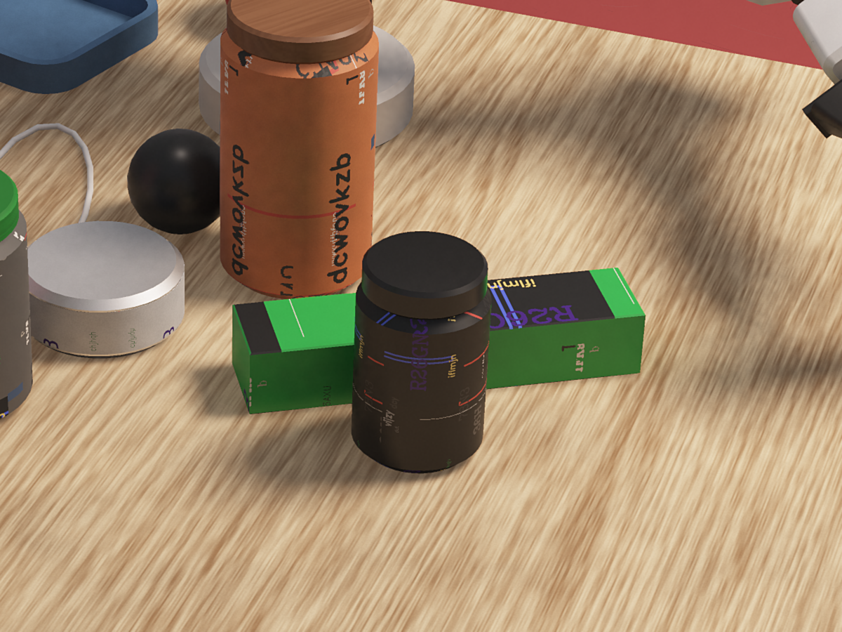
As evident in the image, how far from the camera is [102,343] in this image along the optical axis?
1.409 metres

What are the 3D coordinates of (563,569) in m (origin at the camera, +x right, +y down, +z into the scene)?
(0.065, 0.116, 1.287)

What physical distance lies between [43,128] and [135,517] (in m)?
0.376

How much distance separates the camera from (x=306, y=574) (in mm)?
1276

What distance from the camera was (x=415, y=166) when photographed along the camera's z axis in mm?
1597

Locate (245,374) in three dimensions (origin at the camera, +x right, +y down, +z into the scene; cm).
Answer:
(-8.6, 2.9, 138.1)

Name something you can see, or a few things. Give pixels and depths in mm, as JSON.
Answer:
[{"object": "box", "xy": [522, 338], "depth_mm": 1396}, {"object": "jar", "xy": [297, 144], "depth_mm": 1416}]

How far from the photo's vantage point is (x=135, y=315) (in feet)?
4.612

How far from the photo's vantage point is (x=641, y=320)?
140.8 cm

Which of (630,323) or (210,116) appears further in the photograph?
(210,116)

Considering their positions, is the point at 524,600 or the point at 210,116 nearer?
the point at 524,600

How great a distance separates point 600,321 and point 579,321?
11 mm

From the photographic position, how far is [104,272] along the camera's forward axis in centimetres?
142.2

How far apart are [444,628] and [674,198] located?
41.1 centimetres

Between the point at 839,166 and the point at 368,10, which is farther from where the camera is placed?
the point at 839,166

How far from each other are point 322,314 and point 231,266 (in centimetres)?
9.9

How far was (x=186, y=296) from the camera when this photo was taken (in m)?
1.471

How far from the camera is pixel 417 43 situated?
1.727 metres
